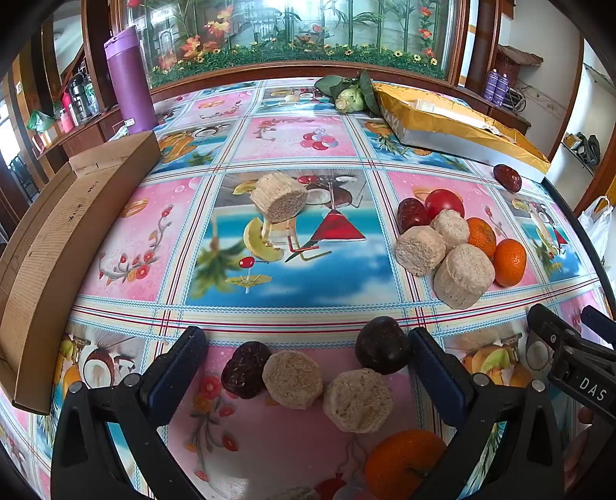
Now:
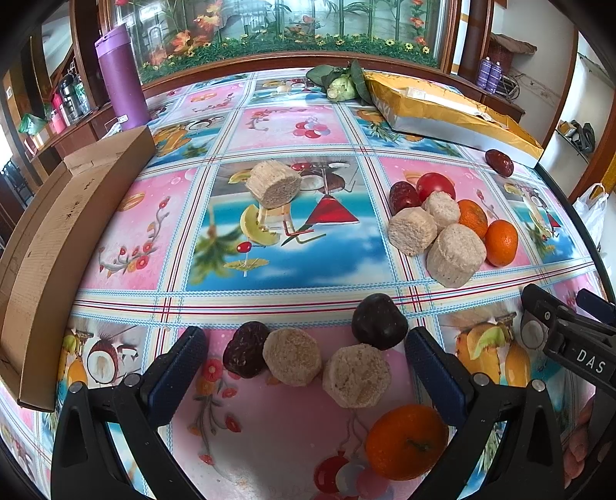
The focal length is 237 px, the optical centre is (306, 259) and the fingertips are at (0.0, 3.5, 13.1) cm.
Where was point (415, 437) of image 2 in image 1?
[414, 464]
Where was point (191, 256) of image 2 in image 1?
[193, 268]
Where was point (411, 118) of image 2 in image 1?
[420, 132]
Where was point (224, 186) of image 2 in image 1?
[228, 197]
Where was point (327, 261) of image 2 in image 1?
[331, 279]
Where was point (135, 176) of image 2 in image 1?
[139, 182]
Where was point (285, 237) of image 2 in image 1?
[290, 254]
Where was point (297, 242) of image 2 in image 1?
[301, 259]
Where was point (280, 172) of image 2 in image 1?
[286, 185]
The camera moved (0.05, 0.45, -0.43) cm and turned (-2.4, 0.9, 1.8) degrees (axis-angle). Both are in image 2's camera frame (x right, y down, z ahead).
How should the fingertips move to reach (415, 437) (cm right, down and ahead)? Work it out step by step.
Same point in image 1: (414, 464)
Lens distortion: too large to triangulate
Estimated depth: about 6.2 cm
Right of the camera: about 4.0 cm
Down from the camera: about 6.6 cm
From the fingertips = (right, down, depth) - fingertips = (4.0, 6.6, 6.2) - (0.0, 3.5, 13.1) = (4.0, 3.1, -6.9) cm
Between the fingers? no
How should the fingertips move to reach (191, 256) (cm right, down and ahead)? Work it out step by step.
Same point in image 1: (193, 268)
Lens distortion: small
Corrected for the turn = (193, 268) rotated by (2.4, -0.9, -1.8) degrees = (189, 262)
Parallax in y = 262 - 256 = 6 px, too small to triangulate
Estimated depth: about 14.1 cm
Right of the camera: about -7.5 cm
Down from the camera: about -0.2 cm
From the fingertips = (right, down, depth) - fingertips = (-7.5, -0.2, 14.1) - (0.0, 3.5, 13.1) = (-7.5, -3.7, 1.0) cm
Between the fingers? no
